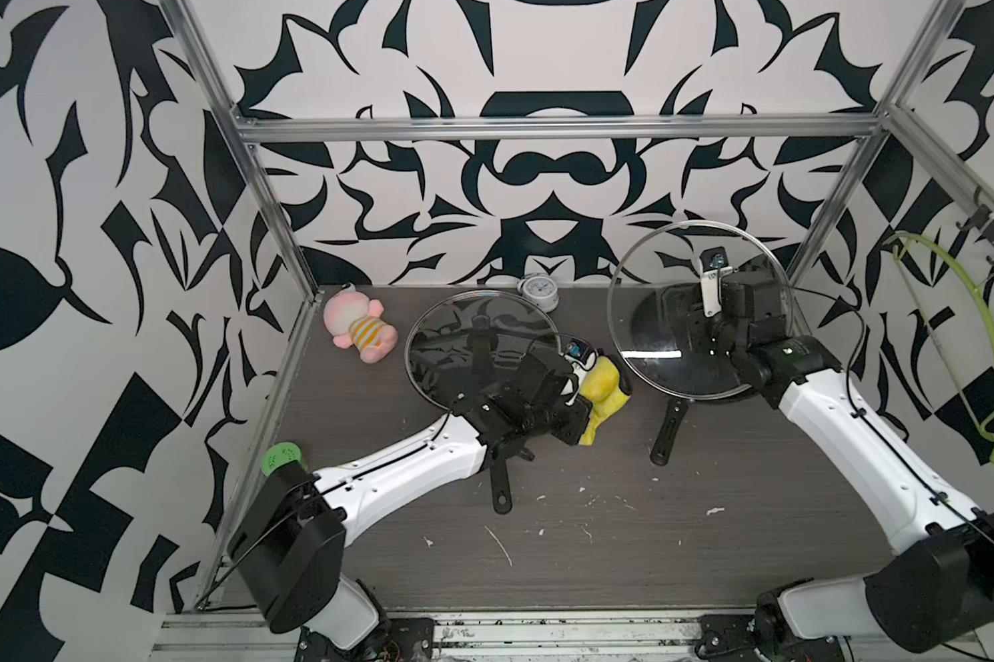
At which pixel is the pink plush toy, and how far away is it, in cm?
(355, 320), 108.0 cm
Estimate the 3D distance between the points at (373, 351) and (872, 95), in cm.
107.1
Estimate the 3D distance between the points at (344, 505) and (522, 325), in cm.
81.0
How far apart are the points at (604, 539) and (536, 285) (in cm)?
58.1
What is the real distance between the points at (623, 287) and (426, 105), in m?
0.619
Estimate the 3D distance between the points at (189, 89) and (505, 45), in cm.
54.5
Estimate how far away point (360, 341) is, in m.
1.064
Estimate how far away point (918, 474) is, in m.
0.455
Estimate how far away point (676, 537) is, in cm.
86.3
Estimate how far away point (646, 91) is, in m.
0.918
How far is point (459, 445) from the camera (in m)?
0.545
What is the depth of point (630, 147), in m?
1.006
